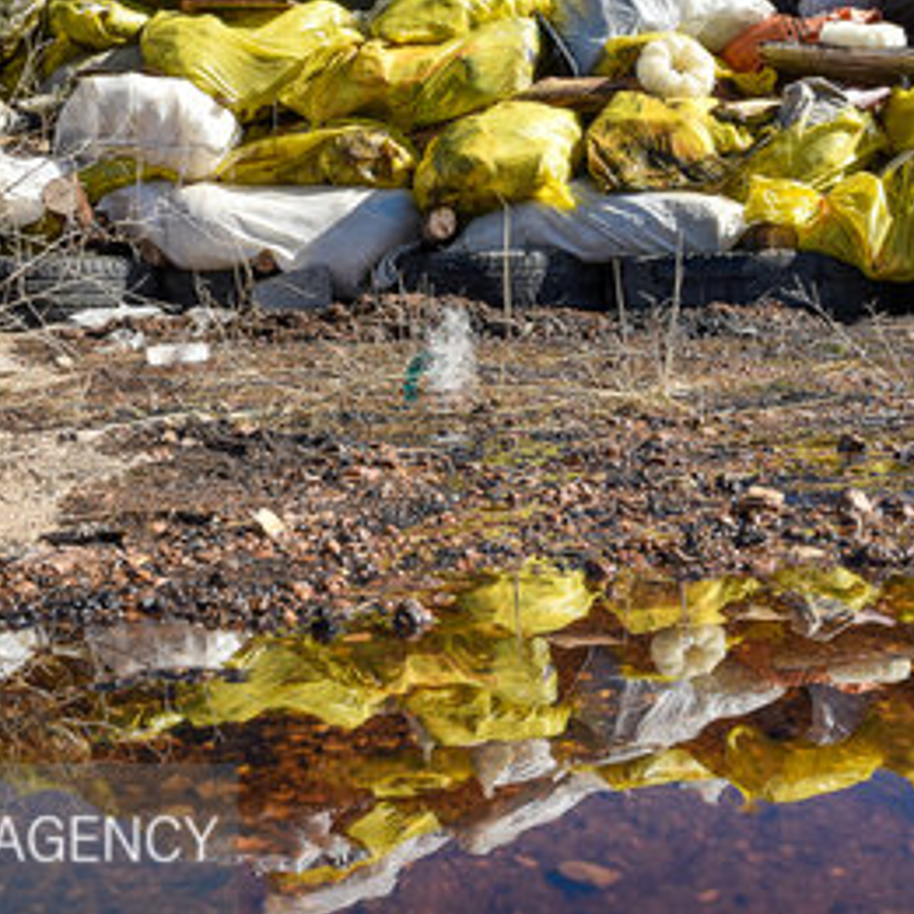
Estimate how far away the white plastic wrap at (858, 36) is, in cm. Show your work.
Edge pixels: (818, 33), (906, 35)
Real span ≈ 38.6 cm
Apparent span = sqrt((906 - 818)^2 + (35 - 33)^2) = 88 px
Focal length ≈ 1360 px
Depth = focal length * real span / apparent span = 1360 * 38.6 / 88 = 596.5 cm
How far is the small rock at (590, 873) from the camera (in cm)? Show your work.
Edge pixels: (552, 871), (620, 880)
Real span ≈ 5.4 cm
Apparent span = sqrt((620 - 552)^2 + (880 - 871)^2) = 69 px
Depth = focal length * real span / apparent span = 1360 * 5.4 / 69 = 106.4 cm
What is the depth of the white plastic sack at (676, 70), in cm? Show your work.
Edge pixels: (633, 66), (718, 66)
Real span ≈ 35.7 cm
Apparent span = 718 - 633 = 85 px
Depth = focal length * real span / apparent span = 1360 * 35.7 / 85 = 571.2 cm
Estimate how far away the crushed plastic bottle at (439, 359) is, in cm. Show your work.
Edge pixels: (444, 308), (444, 401)
Real span ≈ 27.8 cm
Apparent span = 401 - 308 = 93 px
Depth = focal length * real span / apparent span = 1360 * 27.8 / 93 = 406.5 cm
